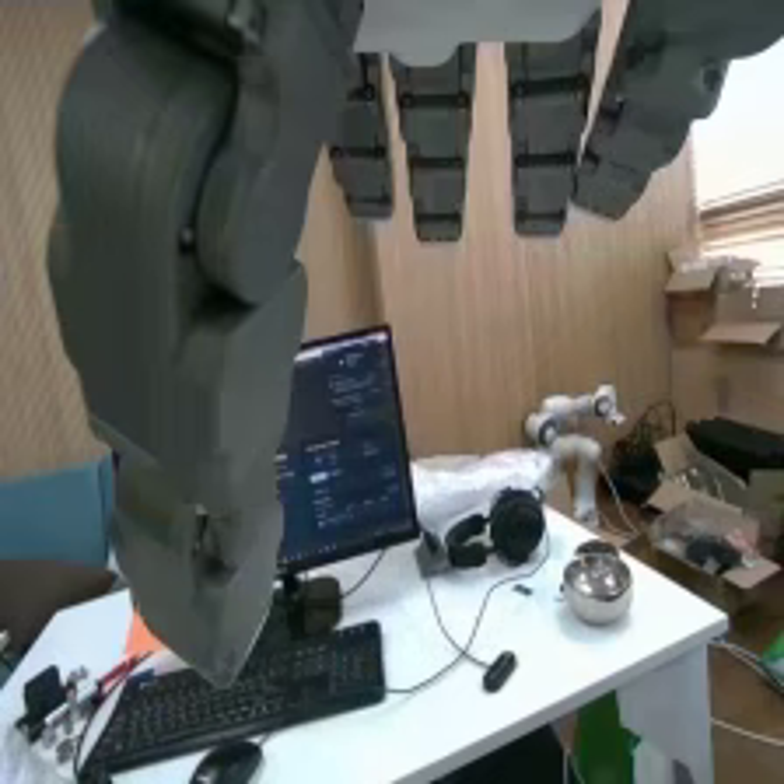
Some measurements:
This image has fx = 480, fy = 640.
(1) Depth reading at the metal bowl @ (596, 589) (inches)? A rough figure will do. Tell me briefly.
Solution: Roughly 31 in from the viewpoint.
(2) How about the metal bowl @ (596, 589), does it exceed 2 in across? Write 1 for yes and 0 for no.
Solution: 1
(3) In this picture, how far from the camera is the monitor @ (344, 470) (inches)? A rough figure will do. Tell me briefly.
Solution: Roughly 37 in from the viewpoint.
